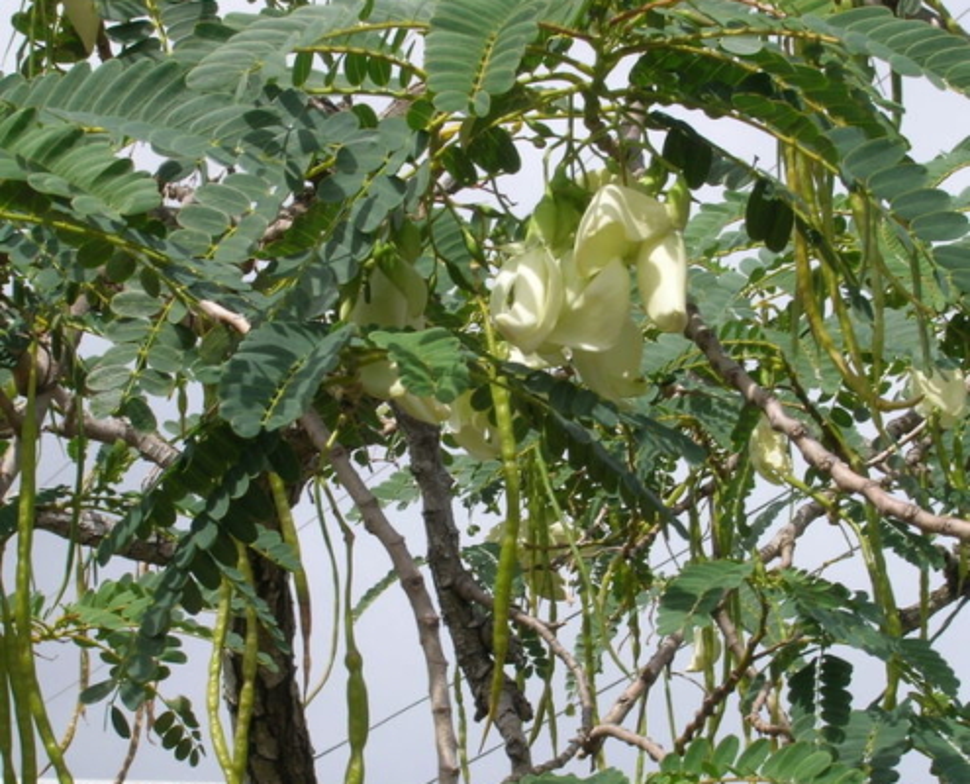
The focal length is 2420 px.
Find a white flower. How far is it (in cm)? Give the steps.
Pixel: (528, 298)
Edges: (520, 349), (537, 245)
Size in pixels = √((537 - 520)² + (349 - 245)²) = 105 px
Actual size ≈ 6.9 cm
Depth = focal length · actual size / size in pixels = 2420 · 6.9 / 105 = 159.0 cm
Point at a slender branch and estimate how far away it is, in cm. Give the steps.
Pixel: (461, 592)
Edges: (406, 416), (520, 773)
Size in pixels = √((520 - 406)² + (773 - 416)²) = 375 px
Actual size ≈ 36.3 cm
Depth = focal length · actual size / size in pixels = 2420 · 36.3 / 375 = 234.3 cm
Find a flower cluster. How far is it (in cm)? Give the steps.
Pixel: (592, 287)
Edges: (533, 363), (657, 200)
Size in pixels = √((657 - 533)² + (363 - 200)²) = 205 px
Actual size ≈ 13.4 cm
Depth = focal length · actual size / size in pixels = 2420 · 13.4 / 205 = 158.2 cm
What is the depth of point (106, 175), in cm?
155.3
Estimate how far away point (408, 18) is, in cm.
162.9
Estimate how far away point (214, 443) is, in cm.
169.1
